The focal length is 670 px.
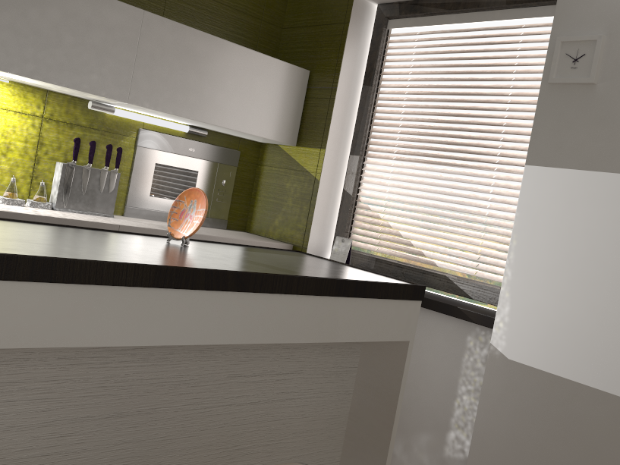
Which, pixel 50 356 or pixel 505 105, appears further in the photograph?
pixel 505 105

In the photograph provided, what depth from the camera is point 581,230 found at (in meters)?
2.48

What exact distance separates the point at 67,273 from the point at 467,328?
192 cm

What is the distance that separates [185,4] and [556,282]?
2.34 metres

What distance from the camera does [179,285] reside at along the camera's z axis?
164cm

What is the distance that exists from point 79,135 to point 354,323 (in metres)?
1.88

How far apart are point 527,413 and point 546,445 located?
0.13m

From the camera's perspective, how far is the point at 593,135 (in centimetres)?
248

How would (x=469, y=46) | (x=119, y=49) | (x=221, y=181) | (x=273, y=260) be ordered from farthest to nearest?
(x=469, y=46) → (x=221, y=181) → (x=119, y=49) → (x=273, y=260)

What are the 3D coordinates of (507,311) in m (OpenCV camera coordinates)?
(0.77, 0.31, 2.66)

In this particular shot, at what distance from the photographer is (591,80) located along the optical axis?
2477 millimetres

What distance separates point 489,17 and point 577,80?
2.68 feet

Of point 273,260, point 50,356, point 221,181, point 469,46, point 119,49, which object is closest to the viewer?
point 50,356

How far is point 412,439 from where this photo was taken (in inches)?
120

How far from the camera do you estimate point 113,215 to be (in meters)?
3.47

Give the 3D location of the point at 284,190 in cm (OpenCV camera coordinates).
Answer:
(-15, -24, 385)

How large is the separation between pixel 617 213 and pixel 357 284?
3.33 feet

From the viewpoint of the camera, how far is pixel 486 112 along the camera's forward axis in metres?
12.0

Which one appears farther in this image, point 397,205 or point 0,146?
point 397,205

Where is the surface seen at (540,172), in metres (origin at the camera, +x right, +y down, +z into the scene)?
(0.89, -0.23, 2.61)

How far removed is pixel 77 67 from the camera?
9.43ft

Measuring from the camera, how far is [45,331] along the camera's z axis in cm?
143

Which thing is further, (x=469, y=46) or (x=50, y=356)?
(x=469, y=46)
